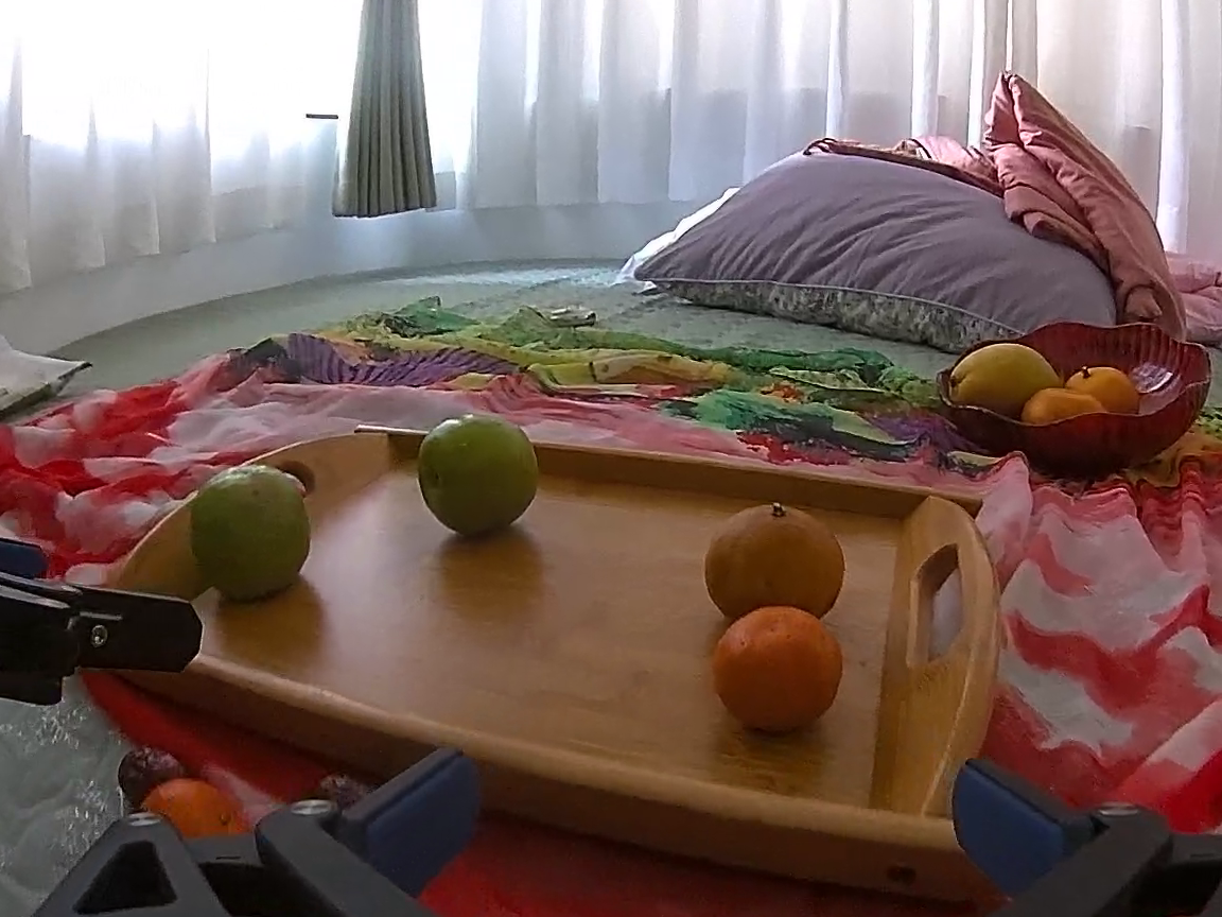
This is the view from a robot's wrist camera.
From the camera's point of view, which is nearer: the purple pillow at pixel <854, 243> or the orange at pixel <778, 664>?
The orange.
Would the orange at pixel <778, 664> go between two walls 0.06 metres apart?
Yes.
